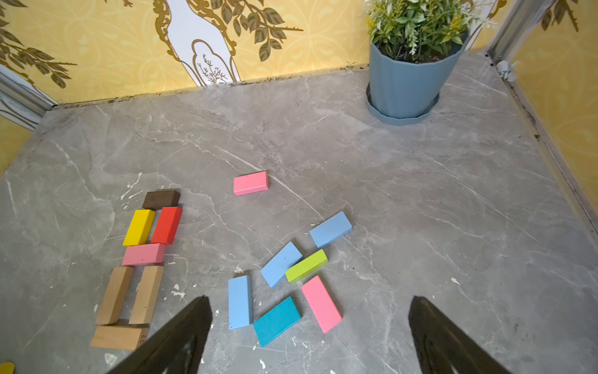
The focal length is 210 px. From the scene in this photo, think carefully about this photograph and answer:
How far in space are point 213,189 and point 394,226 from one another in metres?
0.325

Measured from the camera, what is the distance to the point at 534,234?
30.3cm

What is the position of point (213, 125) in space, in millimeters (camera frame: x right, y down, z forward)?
(-206, -131, 471)

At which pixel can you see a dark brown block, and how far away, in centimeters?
(161, 198), 38.7 centimeters

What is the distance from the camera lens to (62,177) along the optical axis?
0.454 m

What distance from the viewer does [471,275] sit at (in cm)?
29.0

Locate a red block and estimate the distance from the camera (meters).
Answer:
(167, 225), 0.360 meters

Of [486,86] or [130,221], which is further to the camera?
[486,86]

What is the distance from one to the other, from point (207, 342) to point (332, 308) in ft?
0.597

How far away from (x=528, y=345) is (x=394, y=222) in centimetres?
19.8

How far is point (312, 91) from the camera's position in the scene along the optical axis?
0.480 meters

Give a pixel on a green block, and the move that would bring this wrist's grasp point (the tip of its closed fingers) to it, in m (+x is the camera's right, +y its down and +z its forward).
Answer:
(306, 265), offset (0.001, 0.051, 0.201)

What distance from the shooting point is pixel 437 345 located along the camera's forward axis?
2.93 inches

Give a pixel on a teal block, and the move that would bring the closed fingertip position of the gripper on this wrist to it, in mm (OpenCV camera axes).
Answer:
[276,321], offset (-39, 117, 189)

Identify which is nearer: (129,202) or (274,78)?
(129,202)

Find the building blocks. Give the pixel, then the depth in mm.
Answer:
(144, 254), 344 mm

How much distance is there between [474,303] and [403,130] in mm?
279

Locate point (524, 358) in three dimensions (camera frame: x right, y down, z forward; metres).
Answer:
(0.260, 0.189, 0.249)

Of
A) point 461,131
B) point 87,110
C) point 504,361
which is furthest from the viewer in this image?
point 87,110

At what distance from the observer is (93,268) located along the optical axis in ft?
1.183

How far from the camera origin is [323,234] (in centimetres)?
32.5

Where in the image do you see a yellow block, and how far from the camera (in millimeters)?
[139,226], 366 millimeters

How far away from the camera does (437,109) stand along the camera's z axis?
16.36 inches
